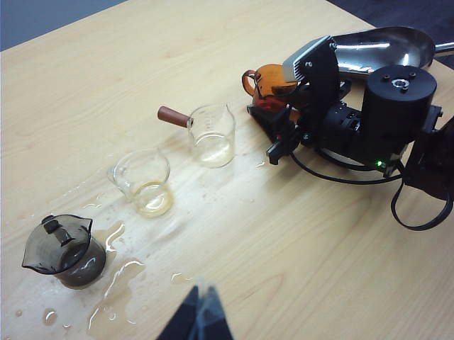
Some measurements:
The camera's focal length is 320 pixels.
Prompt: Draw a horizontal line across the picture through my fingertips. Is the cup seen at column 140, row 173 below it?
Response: no

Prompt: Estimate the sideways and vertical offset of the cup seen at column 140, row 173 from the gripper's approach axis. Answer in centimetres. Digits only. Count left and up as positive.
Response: [+11.4, -12.8]

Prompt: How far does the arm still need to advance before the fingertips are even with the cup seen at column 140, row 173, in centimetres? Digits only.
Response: 30.1

